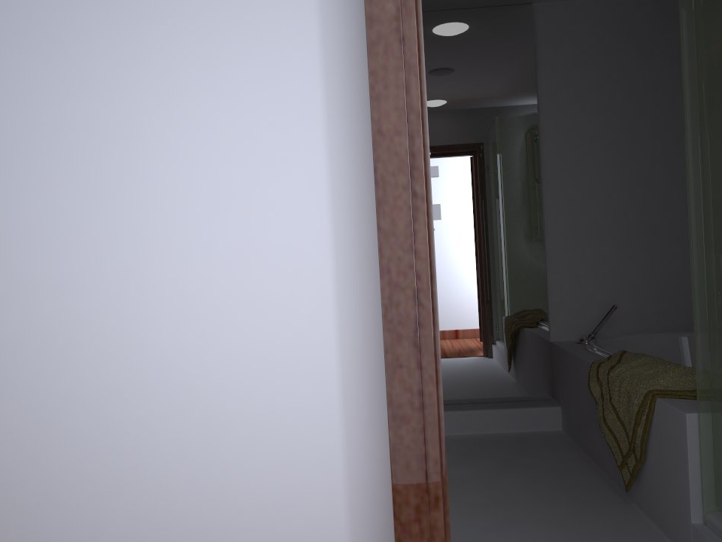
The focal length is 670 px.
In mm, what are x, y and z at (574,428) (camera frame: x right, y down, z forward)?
(1052, 775, 3264)

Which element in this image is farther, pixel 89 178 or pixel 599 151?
pixel 599 151

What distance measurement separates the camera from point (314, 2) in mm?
1116

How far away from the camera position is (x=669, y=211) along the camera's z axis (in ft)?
12.0

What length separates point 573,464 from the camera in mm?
2960

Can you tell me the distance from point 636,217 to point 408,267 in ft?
9.85

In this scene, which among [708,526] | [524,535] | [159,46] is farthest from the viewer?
[524,535]

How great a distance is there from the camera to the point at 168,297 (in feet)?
3.73

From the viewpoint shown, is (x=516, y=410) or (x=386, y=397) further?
(x=516, y=410)

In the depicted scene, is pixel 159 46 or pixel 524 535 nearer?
pixel 159 46

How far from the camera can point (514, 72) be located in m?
3.68

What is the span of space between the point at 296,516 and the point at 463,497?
1646 millimetres

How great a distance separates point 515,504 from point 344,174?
1.85 meters

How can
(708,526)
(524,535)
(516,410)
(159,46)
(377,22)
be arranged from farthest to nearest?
(516,410) > (524,535) > (708,526) > (159,46) > (377,22)

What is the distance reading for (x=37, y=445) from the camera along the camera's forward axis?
1.15 metres

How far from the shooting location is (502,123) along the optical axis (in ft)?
12.1

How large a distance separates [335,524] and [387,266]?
1.47 feet

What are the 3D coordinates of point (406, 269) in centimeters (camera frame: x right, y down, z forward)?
(7, 0, 106)

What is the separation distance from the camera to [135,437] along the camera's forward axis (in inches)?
45.0

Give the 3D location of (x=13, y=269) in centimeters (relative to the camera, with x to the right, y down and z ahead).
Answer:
(-60, 0, 115)

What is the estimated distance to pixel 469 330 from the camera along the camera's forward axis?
146 inches

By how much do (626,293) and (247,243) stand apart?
3055 mm

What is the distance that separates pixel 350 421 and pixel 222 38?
0.68m
